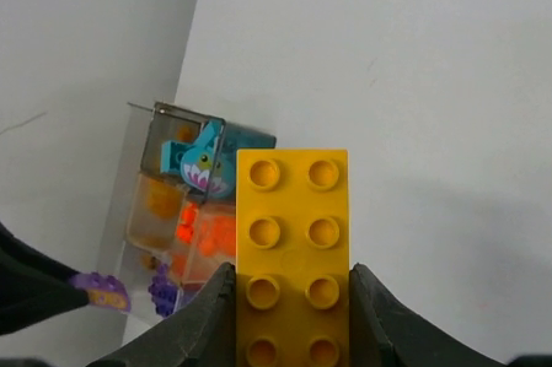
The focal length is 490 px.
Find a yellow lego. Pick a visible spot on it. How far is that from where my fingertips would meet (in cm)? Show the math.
Where the fingertips would meet: at (294, 275), depth ≈ 14.9 cm
Yellow lego: at (293, 197), depth ≈ 13.5 cm
Ahead = object depth − fingertip depth = 13.5 − 14.9 = -1.4 cm
Right of the fingertips ≈ 0.0 cm
Down from the fingertips ≈ -2.4 cm
Total distance = √(ahead² + right² + down²) = √((-1.4)² + 0.0² + (-2.4)²) = 2.8 cm
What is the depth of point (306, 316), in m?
0.130
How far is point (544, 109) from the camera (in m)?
0.281
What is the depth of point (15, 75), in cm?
61.4
